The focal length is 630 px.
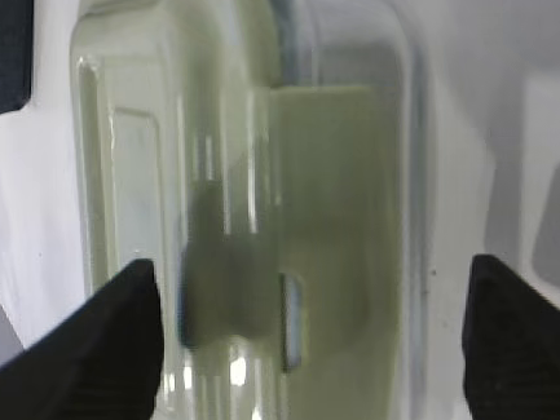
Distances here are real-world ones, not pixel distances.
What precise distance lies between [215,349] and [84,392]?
0.126 ft

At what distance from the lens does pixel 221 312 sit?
121 millimetres

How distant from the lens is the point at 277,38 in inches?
4.31

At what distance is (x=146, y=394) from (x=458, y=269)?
0.07m

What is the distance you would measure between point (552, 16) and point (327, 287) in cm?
6.7

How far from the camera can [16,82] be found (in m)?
0.48

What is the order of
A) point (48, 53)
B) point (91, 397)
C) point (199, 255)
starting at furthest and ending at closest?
point (48, 53), point (199, 255), point (91, 397)

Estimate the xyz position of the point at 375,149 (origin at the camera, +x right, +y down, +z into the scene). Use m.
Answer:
(0.019, -0.012, 0.123)

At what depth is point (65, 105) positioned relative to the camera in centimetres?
42.5

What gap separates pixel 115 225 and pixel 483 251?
9.2cm

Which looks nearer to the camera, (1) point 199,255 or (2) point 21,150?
(1) point 199,255

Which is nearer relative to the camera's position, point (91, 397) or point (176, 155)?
point (91, 397)

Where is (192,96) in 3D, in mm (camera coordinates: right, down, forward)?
(-16, -21, 118)

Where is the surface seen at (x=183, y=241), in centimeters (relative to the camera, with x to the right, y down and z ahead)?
(-1.9, 0.6, 12.6)

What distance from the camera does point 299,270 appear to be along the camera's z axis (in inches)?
4.58

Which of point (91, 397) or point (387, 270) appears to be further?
point (387, 270)

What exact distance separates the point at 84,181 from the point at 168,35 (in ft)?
0.24

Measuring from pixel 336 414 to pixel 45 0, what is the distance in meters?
0.40

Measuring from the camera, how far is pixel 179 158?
123 millimetres

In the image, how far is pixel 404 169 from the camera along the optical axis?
15.8cm

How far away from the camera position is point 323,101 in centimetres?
11.4

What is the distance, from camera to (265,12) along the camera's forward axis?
109 millimetres

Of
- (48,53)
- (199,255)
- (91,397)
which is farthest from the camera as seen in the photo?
(48,53)
